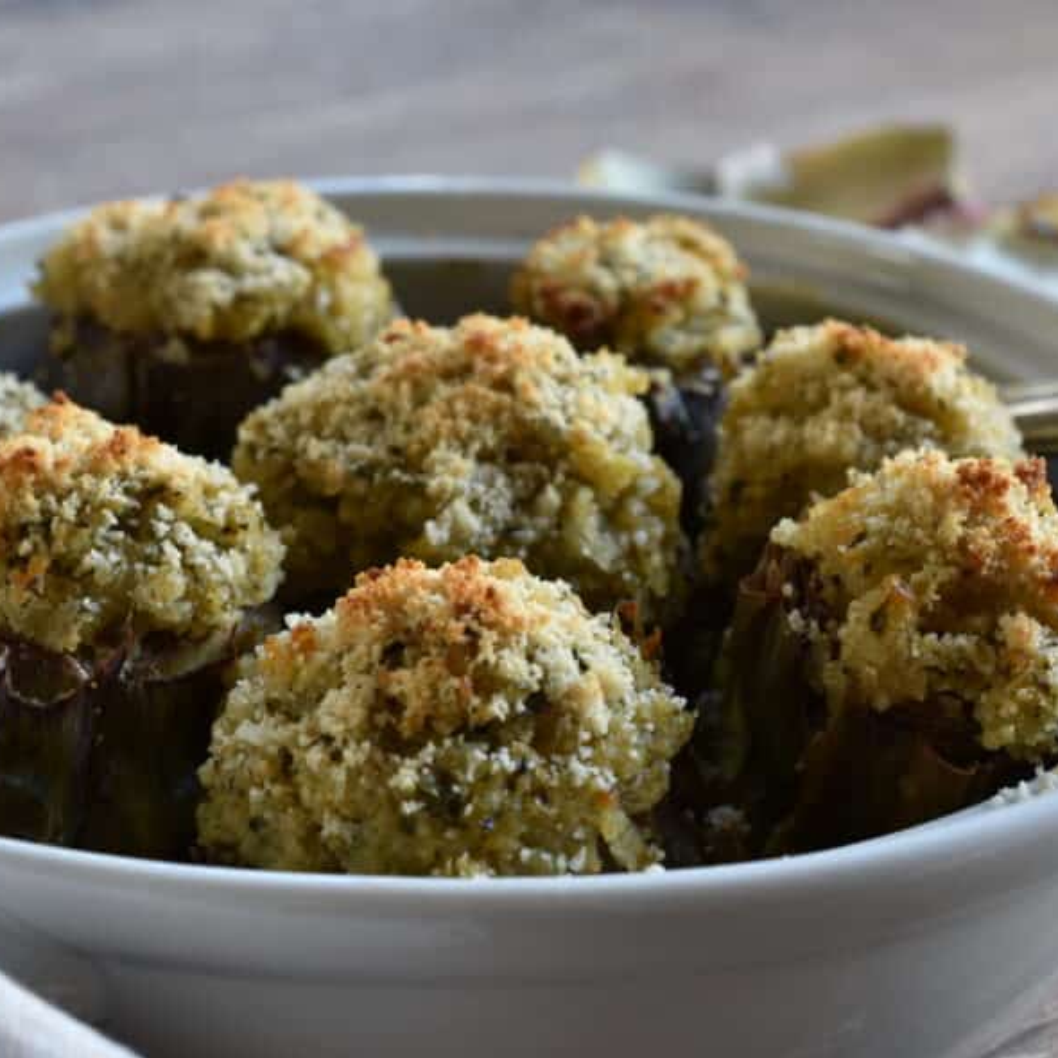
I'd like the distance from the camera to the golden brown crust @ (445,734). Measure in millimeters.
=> The z-distance from the camera to the golden brown crust @ (445,734) is 440 millimeters.
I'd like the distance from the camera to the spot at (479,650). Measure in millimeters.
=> The z-distance from the camera to the spot at (479,650) is 443 millimeters.
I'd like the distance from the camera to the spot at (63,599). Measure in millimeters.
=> The z-distance from the camera to the spot at (63,599) is 476 millimeters.
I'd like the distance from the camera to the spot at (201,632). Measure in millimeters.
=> The z-distance from the camera to the spot at (201,632) is 482 millimeters.
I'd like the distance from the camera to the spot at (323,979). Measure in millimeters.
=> The z-distance from the camera to the spot at (323,979) is 419 millimeters.
